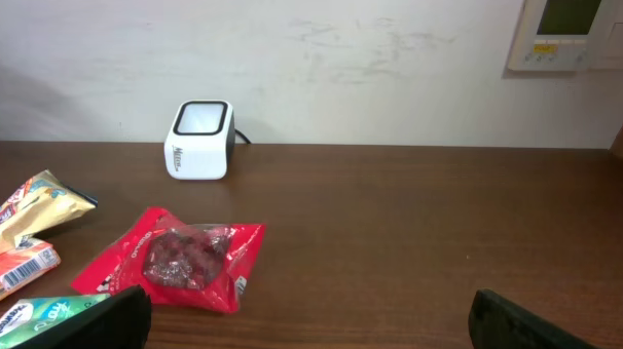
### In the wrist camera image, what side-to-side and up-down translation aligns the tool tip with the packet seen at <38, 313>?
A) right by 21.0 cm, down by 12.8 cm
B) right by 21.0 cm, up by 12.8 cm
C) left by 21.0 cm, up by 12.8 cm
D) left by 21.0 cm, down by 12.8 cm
D) left by 21.0 cm, down by 12.8 cm

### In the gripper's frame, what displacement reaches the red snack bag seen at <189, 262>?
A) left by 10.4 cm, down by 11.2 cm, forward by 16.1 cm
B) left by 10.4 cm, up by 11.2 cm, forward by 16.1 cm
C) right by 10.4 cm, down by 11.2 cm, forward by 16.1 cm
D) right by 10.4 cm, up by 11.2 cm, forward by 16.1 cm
A) left by 10.4 cm, down by 11.2 cm, forward by 16.1 cm

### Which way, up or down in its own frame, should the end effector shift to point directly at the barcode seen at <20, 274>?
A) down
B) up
A) down

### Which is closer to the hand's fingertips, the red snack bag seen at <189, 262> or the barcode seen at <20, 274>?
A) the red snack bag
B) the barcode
A) the red snack bag

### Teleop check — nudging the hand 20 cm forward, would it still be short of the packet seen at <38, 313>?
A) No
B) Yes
A) No

